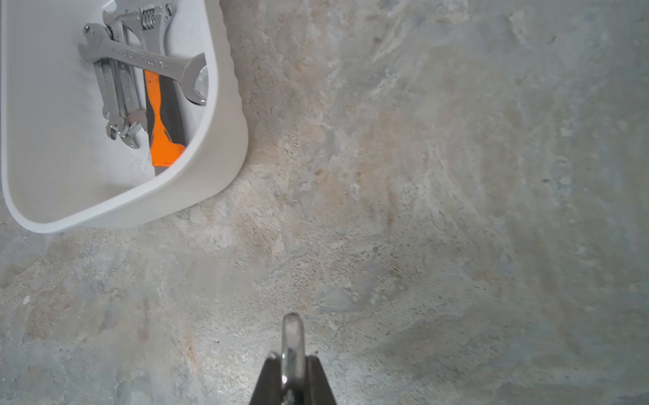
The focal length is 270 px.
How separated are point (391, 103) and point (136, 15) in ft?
0.801

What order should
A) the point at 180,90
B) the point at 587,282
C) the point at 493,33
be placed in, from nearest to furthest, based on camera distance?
the point at 587,282 < the point at 493,33 < the point at 180,90

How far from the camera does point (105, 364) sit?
0.189m

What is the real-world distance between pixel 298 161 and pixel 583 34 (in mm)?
173

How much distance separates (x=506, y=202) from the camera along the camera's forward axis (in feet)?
0.532

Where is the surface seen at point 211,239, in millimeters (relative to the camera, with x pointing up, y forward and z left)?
(-26, 190, 84)

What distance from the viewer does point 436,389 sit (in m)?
0.151

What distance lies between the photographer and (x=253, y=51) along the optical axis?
8.34 inches

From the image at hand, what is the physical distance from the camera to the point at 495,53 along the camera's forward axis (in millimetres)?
179

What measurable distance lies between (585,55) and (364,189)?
136mm

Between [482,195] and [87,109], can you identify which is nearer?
[482,195]

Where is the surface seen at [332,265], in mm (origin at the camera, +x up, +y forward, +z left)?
(-38, 171, -4)

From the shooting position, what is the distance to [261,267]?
17.9cm

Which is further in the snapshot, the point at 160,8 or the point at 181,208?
the point at 160,8

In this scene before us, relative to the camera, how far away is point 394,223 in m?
0.170

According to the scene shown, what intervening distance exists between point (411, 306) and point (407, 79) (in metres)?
0.133

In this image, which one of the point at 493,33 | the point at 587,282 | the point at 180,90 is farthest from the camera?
the point at 180,90

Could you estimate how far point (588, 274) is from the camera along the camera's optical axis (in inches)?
5.91

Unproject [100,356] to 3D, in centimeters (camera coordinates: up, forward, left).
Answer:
(-11.5, 19.1, 17.8)

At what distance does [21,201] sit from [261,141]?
16.0 cm

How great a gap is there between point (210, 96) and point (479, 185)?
15.4cm

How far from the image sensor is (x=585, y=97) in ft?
0.543

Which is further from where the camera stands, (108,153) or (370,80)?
(108,153)
